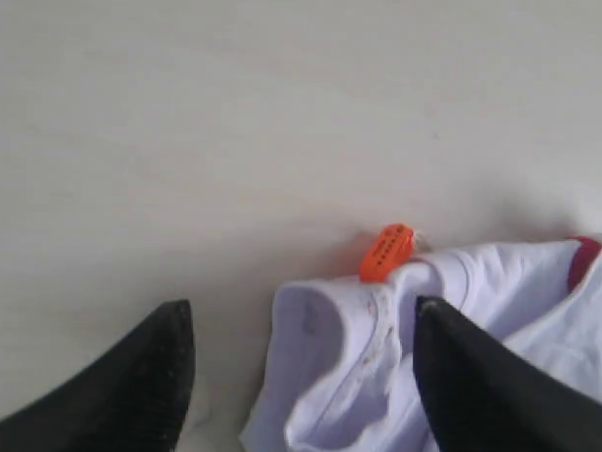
which one is more distant the spot at (302, 166) or the spot at (60, 76)
Use a full sentence. Answer: Depth comparison of the spot at (302, 166) and the spot at (60, 76): the farther is the spot at (302, 166).
How far away does the spot at (107, 312) sit from the point where this was shot? Use a full sentence. Answer: The spot at (107, 312) appears at a camera distance of 19.0cm.
Looking at this photo, what's the depth of the orange tag at (386, 253)? Use a full sentence. Answer: The orange tag at (386, 253) sits 22.3cm from the camera.
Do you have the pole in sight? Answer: No
